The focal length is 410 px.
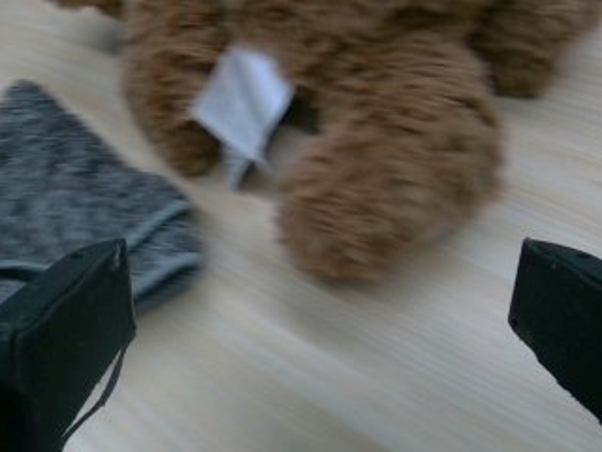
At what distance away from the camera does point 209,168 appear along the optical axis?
0.202 m

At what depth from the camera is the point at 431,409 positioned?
0.139 m

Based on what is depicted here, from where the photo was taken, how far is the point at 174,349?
0.500ft

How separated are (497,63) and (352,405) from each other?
183 millimetres

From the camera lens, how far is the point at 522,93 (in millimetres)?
225

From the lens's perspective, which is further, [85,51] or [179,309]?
[85,51]

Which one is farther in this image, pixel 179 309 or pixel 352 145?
pixel 179 309

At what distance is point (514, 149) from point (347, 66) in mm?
104

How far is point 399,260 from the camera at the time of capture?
0.566 feet

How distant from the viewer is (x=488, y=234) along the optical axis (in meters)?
0.179

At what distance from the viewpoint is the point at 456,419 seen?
138mm

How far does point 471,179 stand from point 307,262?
6.3 centimetres

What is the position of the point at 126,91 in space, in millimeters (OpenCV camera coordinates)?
(-78, -60, 180)

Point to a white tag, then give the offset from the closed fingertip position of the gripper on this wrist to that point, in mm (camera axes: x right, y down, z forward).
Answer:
(241, 102), offset (-31, -61, 69)

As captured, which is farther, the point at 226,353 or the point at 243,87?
the point at 243,87

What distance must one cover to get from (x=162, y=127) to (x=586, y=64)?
0.794 ft

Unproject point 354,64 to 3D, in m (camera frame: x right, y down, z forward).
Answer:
(0.020, -0.061, 0.155)

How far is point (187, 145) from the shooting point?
0.599 ft
